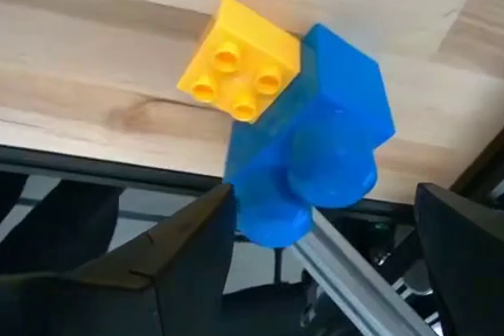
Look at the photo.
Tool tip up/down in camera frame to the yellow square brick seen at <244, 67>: Up
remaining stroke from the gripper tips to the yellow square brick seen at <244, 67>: 29 mm
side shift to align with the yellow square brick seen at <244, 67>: 27 mm to the left
